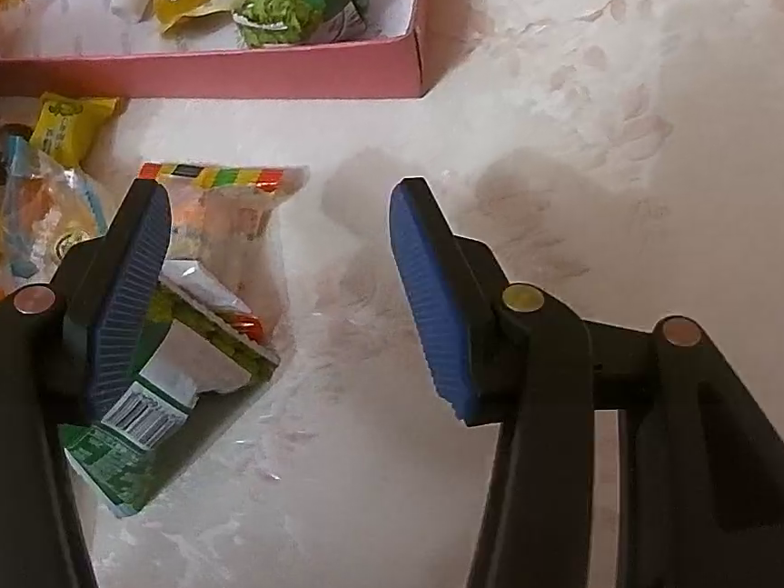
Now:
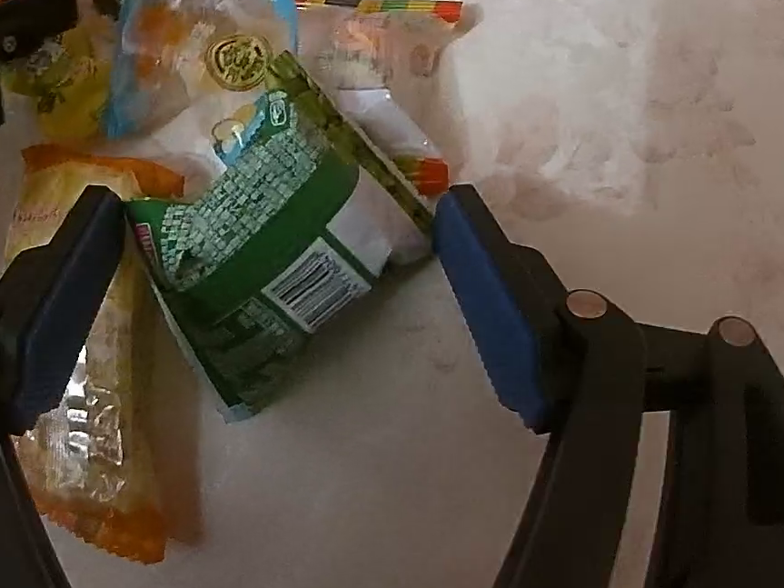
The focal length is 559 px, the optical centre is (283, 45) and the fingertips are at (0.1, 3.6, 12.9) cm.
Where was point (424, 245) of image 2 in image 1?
[242, 377]
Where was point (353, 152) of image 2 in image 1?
[171, 308]
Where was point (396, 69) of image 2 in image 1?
[217, 238]
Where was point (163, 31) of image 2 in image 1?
[37, 196]
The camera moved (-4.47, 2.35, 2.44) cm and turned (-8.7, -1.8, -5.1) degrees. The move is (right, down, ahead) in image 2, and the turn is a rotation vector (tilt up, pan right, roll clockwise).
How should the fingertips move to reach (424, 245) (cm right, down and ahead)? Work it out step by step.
In image 1: (242, 377)
Lens distortion: too large to triangulate
Depth by eye ≈ 11.5 cm
Right of the camera ≈ 3.1 cm
Down from the camera ≈ 4.4 cm
From the fingertips = (right, down, depth) - fingertips = (3.1, 4.4, 11.5) - (0.1, 3.6, 12.9) = (3.0, 0.8, -1.4) cm
Between the fingers? maybe
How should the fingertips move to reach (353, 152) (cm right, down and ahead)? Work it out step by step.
In image 1: (171, 308)
Lens distortion: too large to triangulate
Depth by eye ≈ 11.5 cm
Right of the camera = (x - centre x) · depth / focal length = (353 - 283) · 11.5 / 559 = 1.4 cm
Down from the camera = (y - centre y) · depth / focal length = (152 - 45) · 11.5 / 559 = 2.2 cm
From the fingertips = (right, down, depth) - fingertips = (1.4, 2.2, 11.5) - (0.1, 3.6, 12.9) = (1.3, -1.4, -1.4) cm
Between the fingers? maybe
